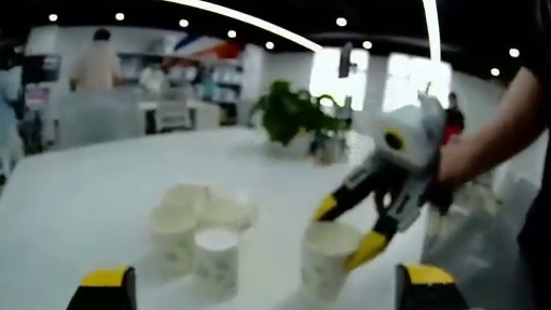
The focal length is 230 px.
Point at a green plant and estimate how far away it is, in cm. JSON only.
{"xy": [290, 110], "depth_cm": 81.0}
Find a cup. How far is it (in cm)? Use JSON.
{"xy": [330, 242], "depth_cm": 22.5}
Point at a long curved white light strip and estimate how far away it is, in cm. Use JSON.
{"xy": [225, 13], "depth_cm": 356.1}
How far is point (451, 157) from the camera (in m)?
0.21
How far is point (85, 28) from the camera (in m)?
3.06
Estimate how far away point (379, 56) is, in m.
4.48
